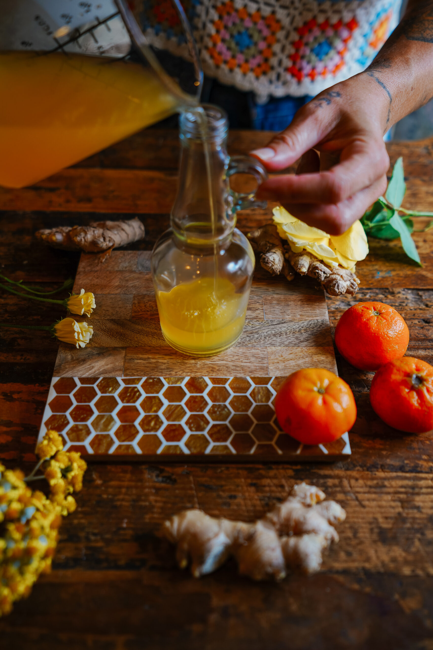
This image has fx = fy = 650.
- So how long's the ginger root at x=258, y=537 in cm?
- 11.9 cm
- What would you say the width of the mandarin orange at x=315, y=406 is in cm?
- 6.5 cm
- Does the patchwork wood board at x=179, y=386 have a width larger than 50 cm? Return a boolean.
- False
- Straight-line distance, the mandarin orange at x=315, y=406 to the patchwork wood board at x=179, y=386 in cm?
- 12.7 cm
